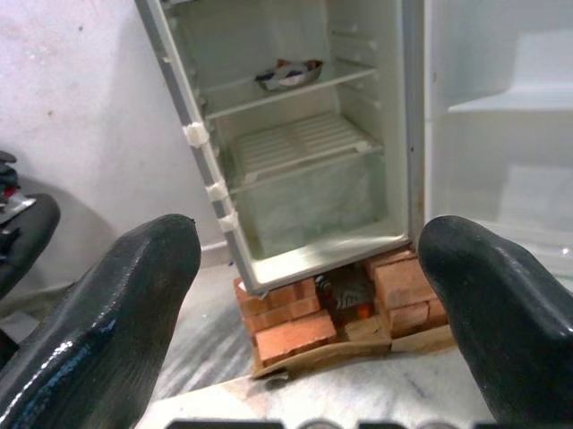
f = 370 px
Tell me how far into the scene the spot at (340, 307) sits, measured from the camera. Answer: about 1080 mm
Tell me how far into the scene the spot at (176, 103) sits, measured from the camera. Answer: about 617 mm
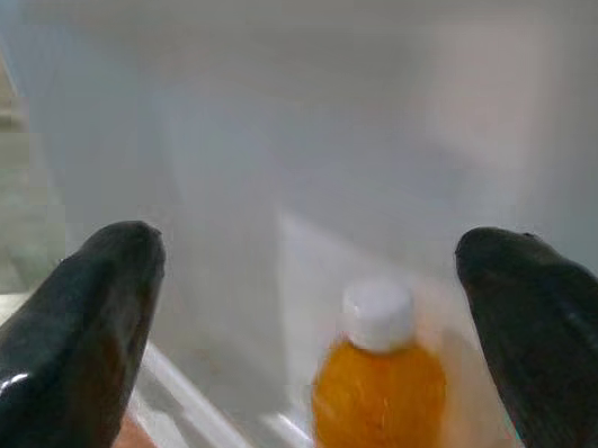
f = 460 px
Tell me how far into the scene the spot at (155, 422) sits, measured from the camera. Answer: about 322 mm
Tell me how far into the scene the spot at (542, 298) sits, measured from the camera. Answer: about 72 mm
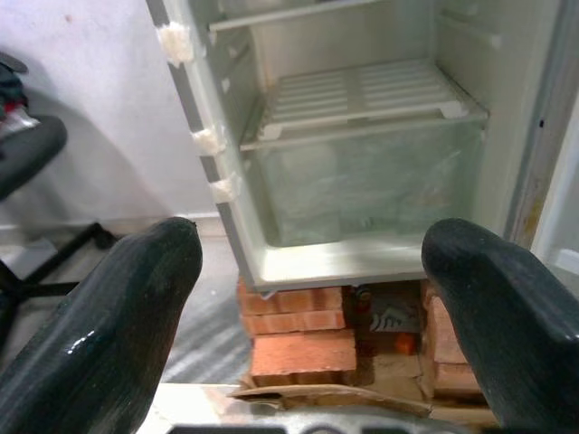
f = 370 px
Tell me how far into the scene the spot at (342, 259) sits, measured from the camera. Answer: about 672 mm
Tell me how far into the scene the spot at (294, 304) sits, measured from the camera. Answer: about 722 mm
